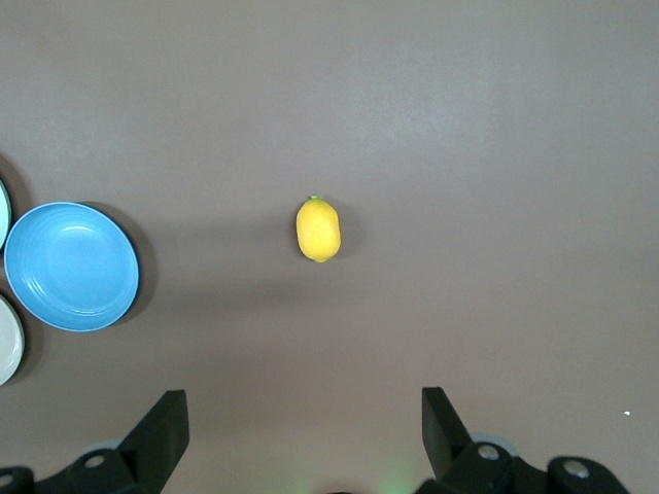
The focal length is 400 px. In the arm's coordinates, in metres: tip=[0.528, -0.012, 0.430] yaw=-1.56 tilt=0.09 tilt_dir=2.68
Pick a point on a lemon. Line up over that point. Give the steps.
Lemon: pixel (319, 234)
Spot straight below the gripper: (333, 235)
Gap right in the picture ≈ -0.018 m
Gap up in the picture ≈ 0.003 m
Picture right, in the arm's axes = (cos(yaw), sin(yaw)) = (cos(-1.56), sin(-1.56)) = (0.011, -1.000)
Picture up, in the arm's axes = (-sin(yaw), cos(yaw)) = (1.000, 0.011)
Move = gap right × picture right + gap up × picture up = -0.018 × (0.011, -1.000) + 0.003 × (1.000, 0.011) = (0.003, 0.018) m
Target = tip + move = (0.528, -0.012) + (0.003, 0.018) = (0.531, 0.006) m
Distance to move = √(0.003² + 0.018²) = 0.018 m
Lined up to begin with (within 0.02 m)? 0.018 < 0.02, so yes
